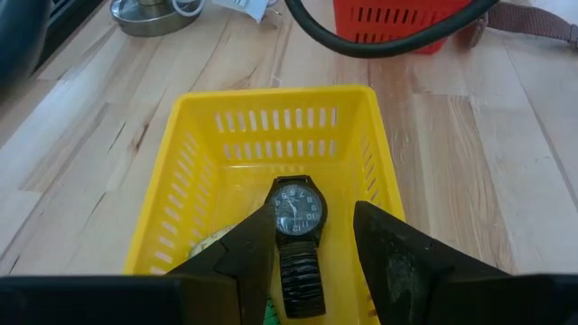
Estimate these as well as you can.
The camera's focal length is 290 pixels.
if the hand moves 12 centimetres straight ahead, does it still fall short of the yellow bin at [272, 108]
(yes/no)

No

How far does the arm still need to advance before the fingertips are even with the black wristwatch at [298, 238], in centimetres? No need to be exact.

Around 4 centimetres

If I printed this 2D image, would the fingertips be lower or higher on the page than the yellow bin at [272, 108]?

Lower

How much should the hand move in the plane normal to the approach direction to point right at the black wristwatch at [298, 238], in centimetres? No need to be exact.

Left by 1 centimetre, then down by 4 centimetres

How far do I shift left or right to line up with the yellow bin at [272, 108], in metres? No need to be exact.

Left by 0.02 metres

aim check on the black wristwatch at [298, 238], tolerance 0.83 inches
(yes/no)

No

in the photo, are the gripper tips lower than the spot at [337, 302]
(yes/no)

No

